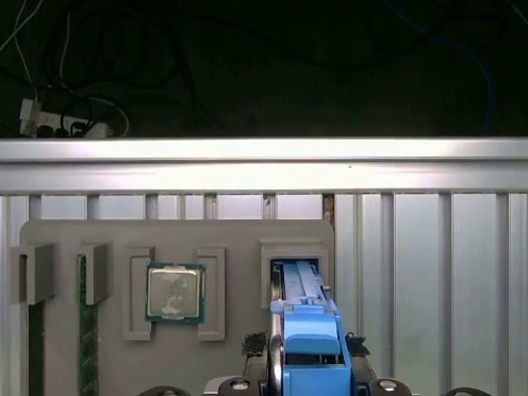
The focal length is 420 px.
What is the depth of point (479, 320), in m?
0.283
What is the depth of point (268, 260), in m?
0.253
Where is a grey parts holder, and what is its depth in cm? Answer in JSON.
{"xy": [233, 361], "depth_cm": 27.3}
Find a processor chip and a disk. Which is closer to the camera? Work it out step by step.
Processor chip: at (175, 292), depth ≈ 26.1 cm
Disk: at (309, 352), depth ≈ 13.5 cm
Depths: 13.5 < 26.1
Answer: disk
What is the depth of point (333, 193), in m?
0.283
